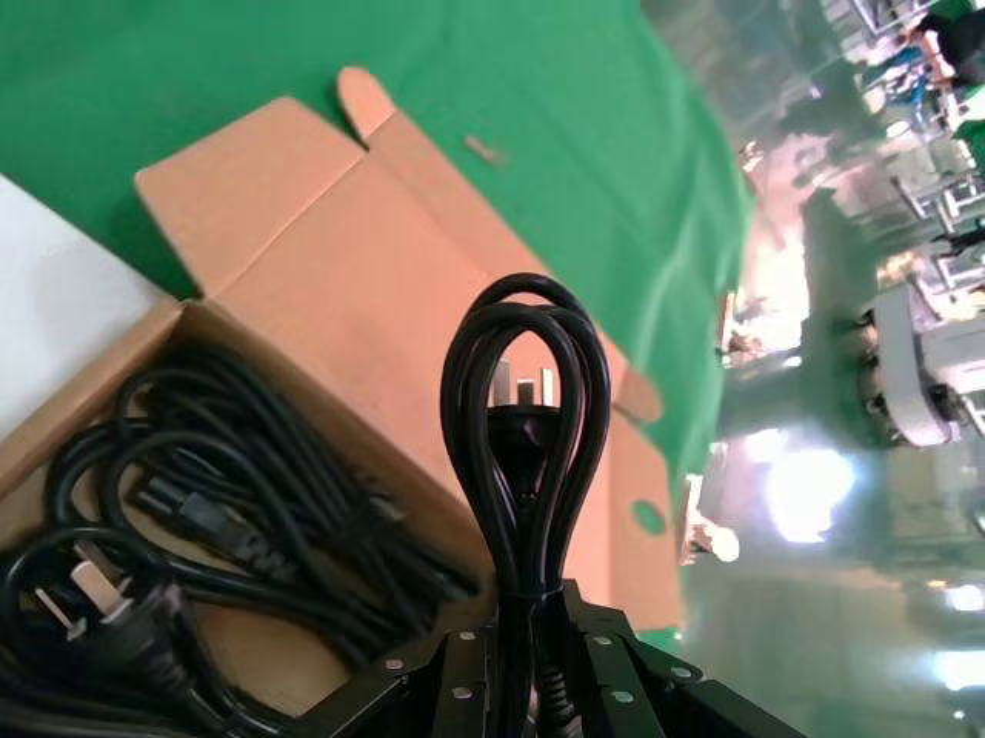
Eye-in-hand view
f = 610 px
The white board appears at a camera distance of 22.5 centimetres.
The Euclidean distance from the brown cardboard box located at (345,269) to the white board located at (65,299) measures 10.8 centimetres.
